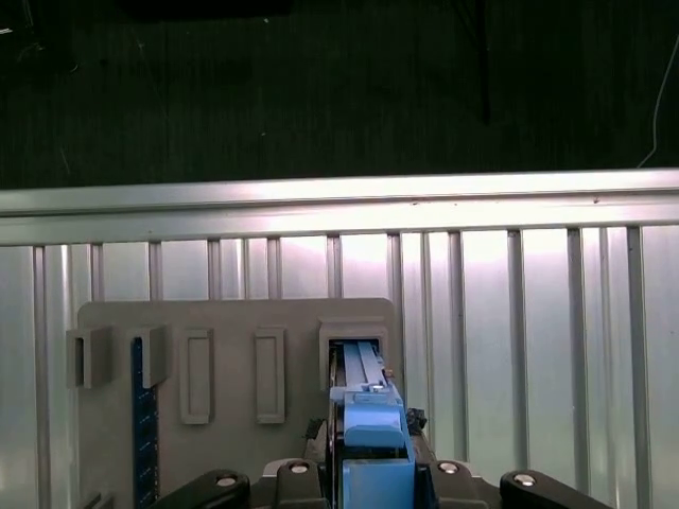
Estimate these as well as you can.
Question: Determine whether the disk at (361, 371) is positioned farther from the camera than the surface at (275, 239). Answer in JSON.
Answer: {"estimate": false}

